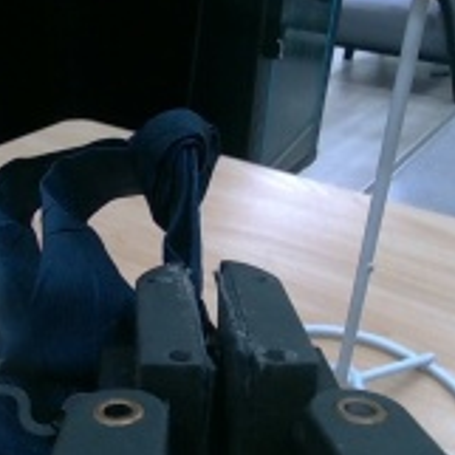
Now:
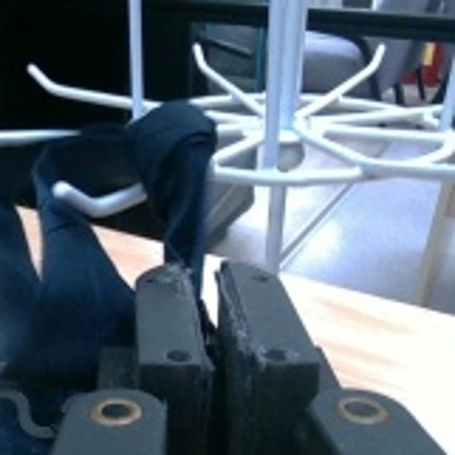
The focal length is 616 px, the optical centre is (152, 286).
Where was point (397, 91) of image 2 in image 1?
out of view
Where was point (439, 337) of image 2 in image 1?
out of view
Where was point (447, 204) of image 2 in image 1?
out of view
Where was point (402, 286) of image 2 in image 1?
out of view
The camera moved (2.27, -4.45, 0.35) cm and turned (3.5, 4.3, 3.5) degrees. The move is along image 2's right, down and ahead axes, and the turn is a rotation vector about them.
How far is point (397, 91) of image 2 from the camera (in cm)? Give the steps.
In image 1: out of view, so can't triangulate
Depth by eye ≈ 344.5 cm
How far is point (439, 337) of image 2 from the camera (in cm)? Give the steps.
In image 1: out of view, so can't triangulate
Depth by eye ≈ 44.6 cm
